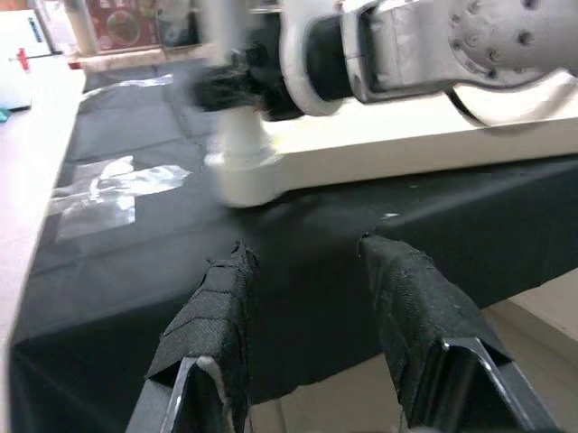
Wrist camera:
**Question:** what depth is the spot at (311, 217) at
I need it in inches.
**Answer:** 11.3

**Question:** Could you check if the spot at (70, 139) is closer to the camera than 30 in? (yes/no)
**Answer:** yes

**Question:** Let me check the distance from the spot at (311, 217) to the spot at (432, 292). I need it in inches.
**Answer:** 8.5

